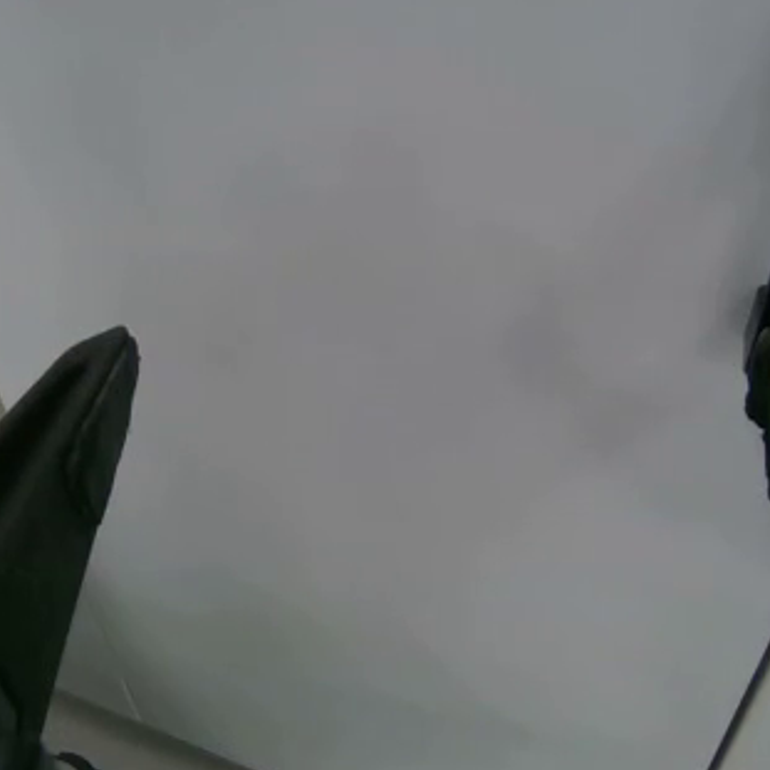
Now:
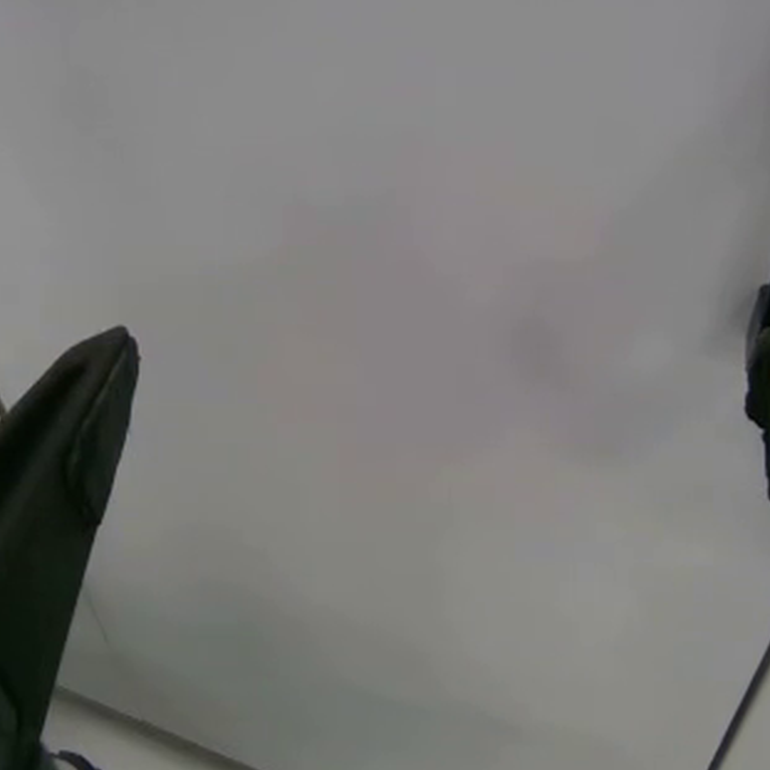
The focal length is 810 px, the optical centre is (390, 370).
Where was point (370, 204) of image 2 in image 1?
[369, 206]
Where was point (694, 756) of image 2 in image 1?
[693, 758]
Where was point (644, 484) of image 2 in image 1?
[643, 485]
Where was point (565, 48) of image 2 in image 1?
[563, 51]
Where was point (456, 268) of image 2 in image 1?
[455, 270]
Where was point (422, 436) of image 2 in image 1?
[421, 438]
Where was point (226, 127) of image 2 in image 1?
[226, 130]
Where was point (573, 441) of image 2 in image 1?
[571, 443]
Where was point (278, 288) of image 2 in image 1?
[278, 290]
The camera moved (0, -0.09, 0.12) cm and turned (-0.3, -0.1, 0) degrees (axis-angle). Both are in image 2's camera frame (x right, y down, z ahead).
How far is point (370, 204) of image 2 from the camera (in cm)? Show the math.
Match in image 1: (369, 206)
Lens distortion: small
Corrected for the turn = (369, 206) rotated by (0.3, 0.1, 0) degrees = (370, 202)
Disparity in y = 202 - 204 = -2 px, too small to triangulate
Depth by eye ~ 26.9 cm
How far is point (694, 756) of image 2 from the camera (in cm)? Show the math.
Match in image 1: (693, 758)
Lens distortion: small
Corrected for the turn = (693, 758) rotated by (0.3, 0.1, 0) degrees = (694, 753)
Disparity in y = 753 - 756 = -3 px, too small to triangulate
Depth by eye ~ 38.4 cm
